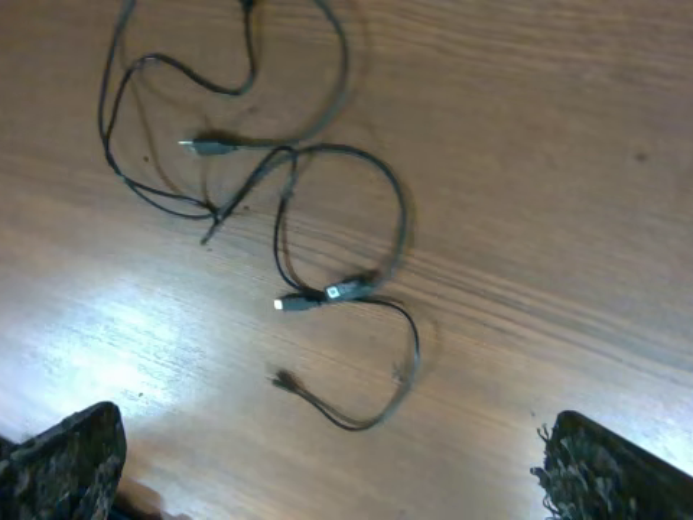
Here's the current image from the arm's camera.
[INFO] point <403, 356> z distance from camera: 0.357 m
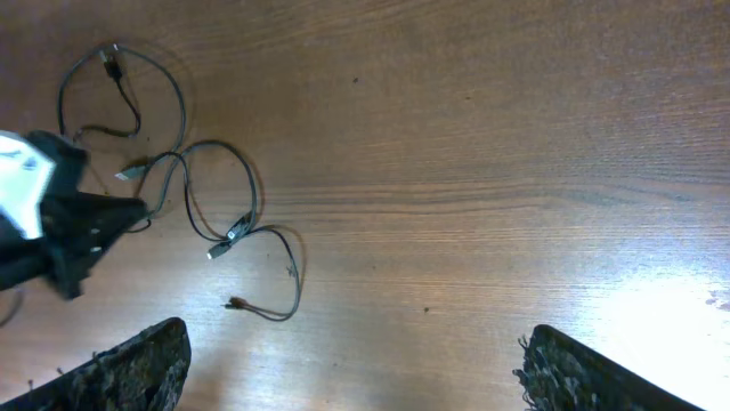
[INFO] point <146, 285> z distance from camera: 0.506 m
